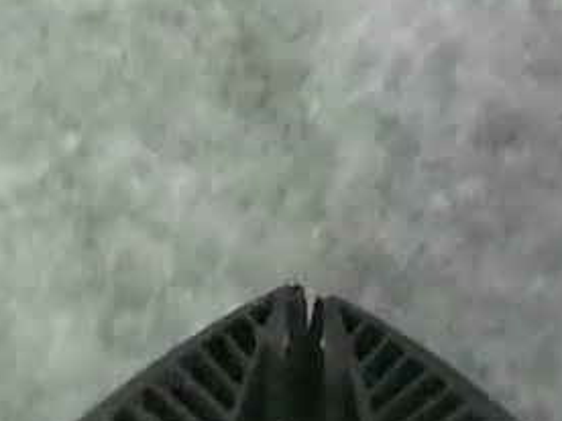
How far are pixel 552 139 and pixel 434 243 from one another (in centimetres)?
2.8

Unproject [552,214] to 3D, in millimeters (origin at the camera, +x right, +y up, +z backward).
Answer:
(46, -1, -153)

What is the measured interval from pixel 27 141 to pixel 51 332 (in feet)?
0.097

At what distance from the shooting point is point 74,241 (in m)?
0.145

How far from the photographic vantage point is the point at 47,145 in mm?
147

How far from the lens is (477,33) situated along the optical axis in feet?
0.511

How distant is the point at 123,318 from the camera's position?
5.67 inches

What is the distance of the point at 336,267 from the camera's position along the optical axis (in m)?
0.148

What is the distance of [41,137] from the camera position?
0.147 m

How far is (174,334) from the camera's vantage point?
14.4 cm

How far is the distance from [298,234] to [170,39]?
3.8 centimetres

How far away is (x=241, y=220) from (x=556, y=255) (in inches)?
2.08

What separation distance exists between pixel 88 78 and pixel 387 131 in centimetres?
4.9

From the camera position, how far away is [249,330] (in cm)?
11.7

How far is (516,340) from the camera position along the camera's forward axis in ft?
0.491

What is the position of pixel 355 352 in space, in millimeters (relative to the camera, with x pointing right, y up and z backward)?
(9, -18, -117)

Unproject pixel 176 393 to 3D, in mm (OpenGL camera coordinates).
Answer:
(-12, -21, -108)

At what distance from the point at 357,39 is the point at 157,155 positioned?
3.8 cm
